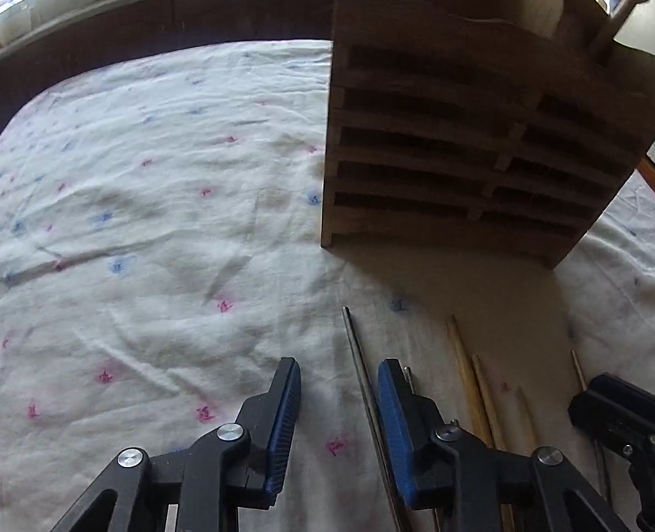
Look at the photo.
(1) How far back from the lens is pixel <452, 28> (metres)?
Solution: 0.077 m.
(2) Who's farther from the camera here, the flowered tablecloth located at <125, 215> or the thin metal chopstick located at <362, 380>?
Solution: The flowered tablecloth.
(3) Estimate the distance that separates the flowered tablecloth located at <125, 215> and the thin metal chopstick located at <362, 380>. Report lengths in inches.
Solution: 5.9 in.
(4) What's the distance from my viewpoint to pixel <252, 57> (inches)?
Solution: 11.8 in.
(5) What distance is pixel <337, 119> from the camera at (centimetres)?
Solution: 10.8 cm.
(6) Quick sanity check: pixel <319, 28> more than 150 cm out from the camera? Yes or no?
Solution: No.
